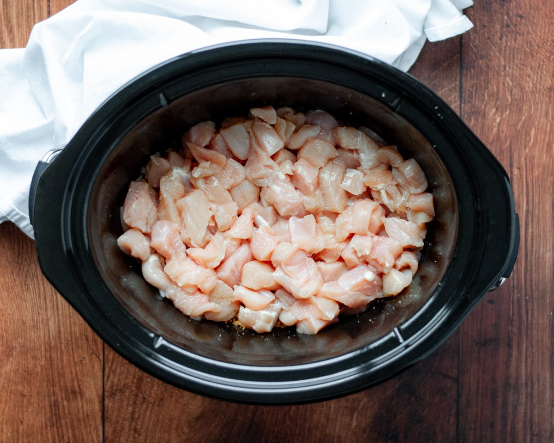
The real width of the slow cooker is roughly 40 cm.
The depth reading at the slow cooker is 63 cm.
